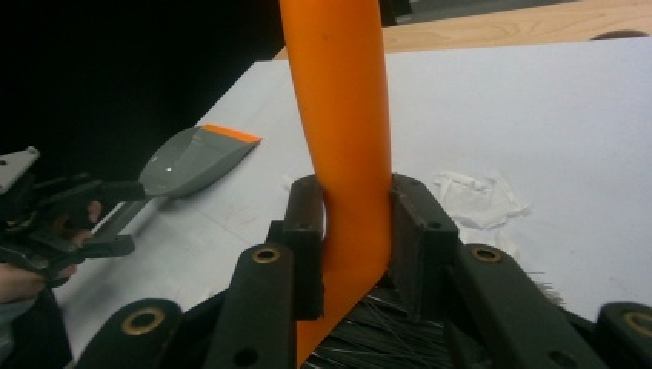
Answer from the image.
Would you say the spot at pixel 89,134 is behind the spot at pixel 180,109, depth-wise, from the camera's view? Yes or no? -> No.
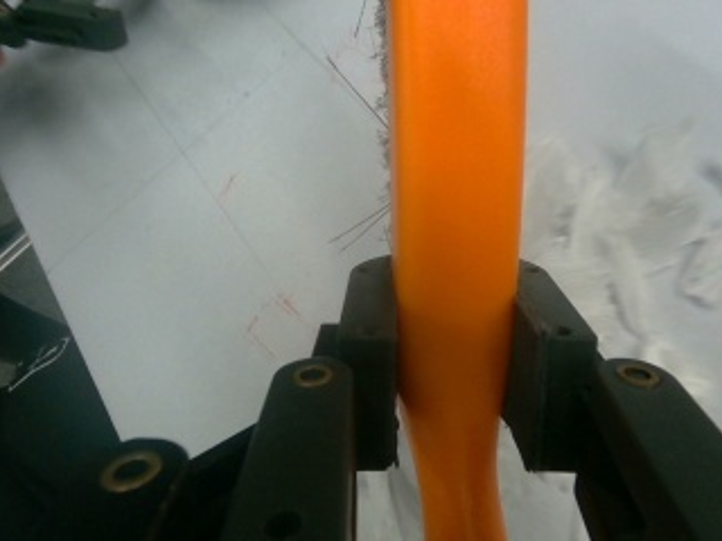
Would you say the spot at pixel 335,23 is behind the spot at pixel 414,80, depth-wise, from the camera's view? Yes or no? -> Yes.
